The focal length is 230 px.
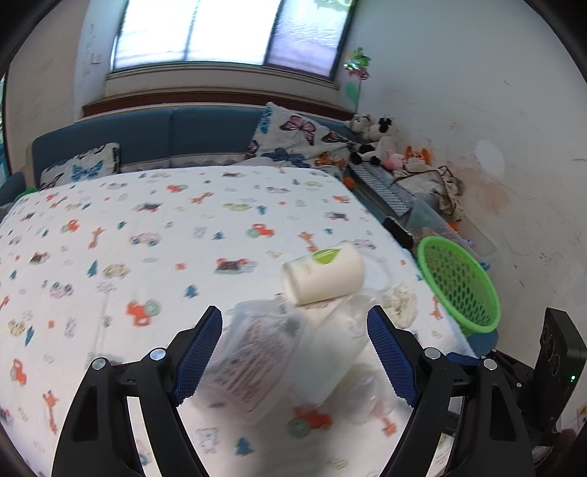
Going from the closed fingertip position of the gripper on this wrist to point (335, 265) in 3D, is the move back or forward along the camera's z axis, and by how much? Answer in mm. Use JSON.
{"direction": "forward", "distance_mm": 123}

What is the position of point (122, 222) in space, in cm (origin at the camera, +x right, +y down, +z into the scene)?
(-29.3, -4.7, 30.7)

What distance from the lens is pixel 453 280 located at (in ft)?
1.668

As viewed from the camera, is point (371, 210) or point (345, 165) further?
point (345, 165)

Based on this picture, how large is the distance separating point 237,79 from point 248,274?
183.4 cm

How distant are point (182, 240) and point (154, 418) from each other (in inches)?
12.17

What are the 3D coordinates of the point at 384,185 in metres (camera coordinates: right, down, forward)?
(0.509, -0.360, 1.150)

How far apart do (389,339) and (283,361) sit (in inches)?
4.30

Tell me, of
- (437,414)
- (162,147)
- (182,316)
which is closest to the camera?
(437,414)

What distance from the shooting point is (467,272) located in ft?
1.542

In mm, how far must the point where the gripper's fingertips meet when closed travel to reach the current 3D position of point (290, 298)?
154

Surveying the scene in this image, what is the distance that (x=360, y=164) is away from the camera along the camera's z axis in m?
1.307

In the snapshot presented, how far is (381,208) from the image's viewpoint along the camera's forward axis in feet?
3.846

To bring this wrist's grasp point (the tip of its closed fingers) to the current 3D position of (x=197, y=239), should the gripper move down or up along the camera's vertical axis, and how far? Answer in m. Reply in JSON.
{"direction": "up", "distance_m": 0.051}

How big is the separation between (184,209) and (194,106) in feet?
3.337

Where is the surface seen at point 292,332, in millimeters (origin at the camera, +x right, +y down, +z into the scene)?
(0, 73, 190)

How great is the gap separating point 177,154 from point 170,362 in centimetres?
126.8

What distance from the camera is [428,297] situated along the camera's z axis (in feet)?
1.092

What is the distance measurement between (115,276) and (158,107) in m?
1.227

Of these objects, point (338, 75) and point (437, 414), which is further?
point (338, 75)

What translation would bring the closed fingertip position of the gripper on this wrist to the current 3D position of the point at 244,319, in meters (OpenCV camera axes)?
(-0.043, 0.027, 0.062)

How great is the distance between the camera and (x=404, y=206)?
3.356 ft

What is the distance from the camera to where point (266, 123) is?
1.072 metres

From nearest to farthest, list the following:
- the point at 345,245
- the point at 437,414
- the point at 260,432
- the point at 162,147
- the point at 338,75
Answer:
the point at 437,414 → the point at 260,432 → the point at 345,245 → the point at 162,147 → the point at 338,75

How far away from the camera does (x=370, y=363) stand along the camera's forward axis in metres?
0.233

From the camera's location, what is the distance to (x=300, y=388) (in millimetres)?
199

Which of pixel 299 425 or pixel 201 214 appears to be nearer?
pixel 299 425
